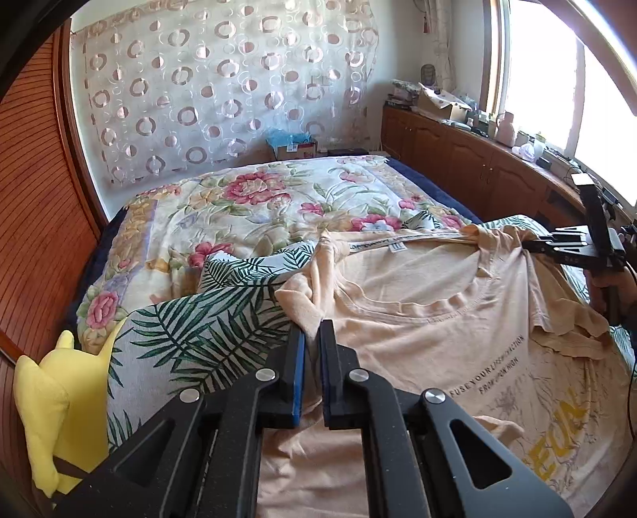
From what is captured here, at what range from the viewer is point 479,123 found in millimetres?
1171

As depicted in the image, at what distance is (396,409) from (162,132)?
6.077ft

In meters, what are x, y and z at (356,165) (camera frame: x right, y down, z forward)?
(0.222, -0.501, 1.128)

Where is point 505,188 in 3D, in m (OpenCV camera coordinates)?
(1.044, -0.423, 0.968)

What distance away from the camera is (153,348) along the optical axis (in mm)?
163

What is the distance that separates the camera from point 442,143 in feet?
4.237

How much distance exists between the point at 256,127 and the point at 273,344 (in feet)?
5.681

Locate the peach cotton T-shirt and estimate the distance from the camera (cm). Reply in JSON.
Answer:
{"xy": [438, 326], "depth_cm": 17.4}

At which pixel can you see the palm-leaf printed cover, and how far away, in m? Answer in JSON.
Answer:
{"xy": [207, 330], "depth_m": 0.179}

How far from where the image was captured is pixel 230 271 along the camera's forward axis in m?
0.480

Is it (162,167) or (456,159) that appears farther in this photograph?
(162,167)

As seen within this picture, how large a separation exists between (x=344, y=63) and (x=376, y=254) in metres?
1.826

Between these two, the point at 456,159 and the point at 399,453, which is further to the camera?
the point at 456,159

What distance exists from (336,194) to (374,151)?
4.343 ft

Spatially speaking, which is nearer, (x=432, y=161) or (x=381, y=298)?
(x=381, y=298)

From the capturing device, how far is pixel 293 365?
0.082 m

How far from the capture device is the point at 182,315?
0.188 meters

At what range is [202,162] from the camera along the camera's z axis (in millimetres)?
1520

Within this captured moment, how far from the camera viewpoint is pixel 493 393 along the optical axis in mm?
127
